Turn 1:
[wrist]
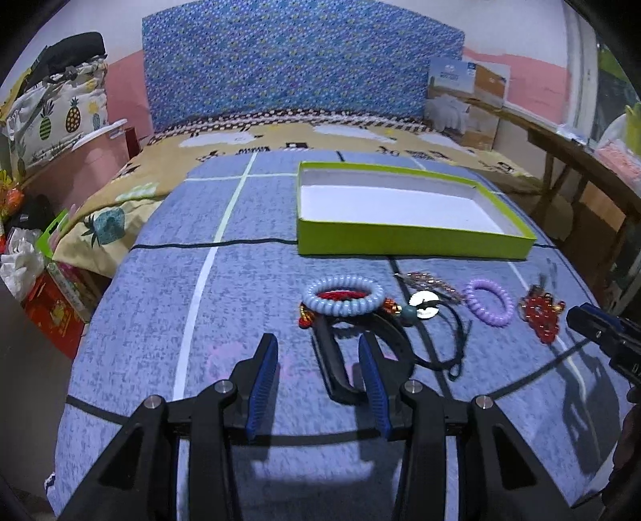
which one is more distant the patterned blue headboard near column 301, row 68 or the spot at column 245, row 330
The patterned blue headboard near column 301, row 68.
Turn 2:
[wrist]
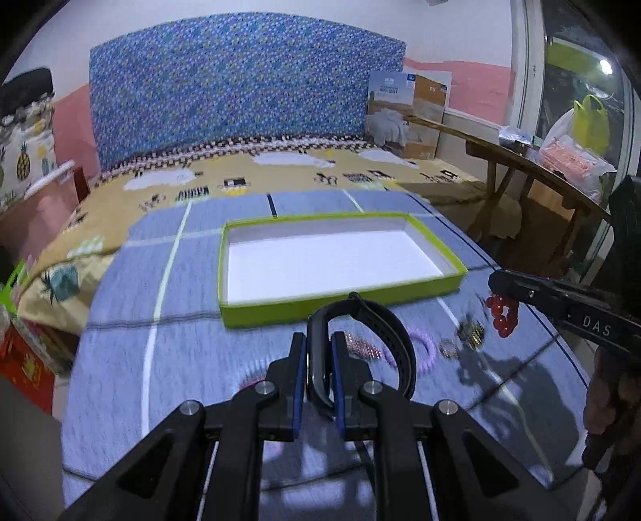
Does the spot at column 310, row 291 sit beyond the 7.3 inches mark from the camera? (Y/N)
Y.
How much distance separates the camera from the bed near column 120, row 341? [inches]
7.1 inches.
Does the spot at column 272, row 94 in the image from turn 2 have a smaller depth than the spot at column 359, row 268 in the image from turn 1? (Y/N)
N.
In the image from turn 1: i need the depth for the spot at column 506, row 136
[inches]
37.6 inches.
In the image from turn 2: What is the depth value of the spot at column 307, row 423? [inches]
6.1 inches.
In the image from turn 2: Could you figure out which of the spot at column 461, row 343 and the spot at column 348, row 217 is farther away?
The spot at column 348, row 217.
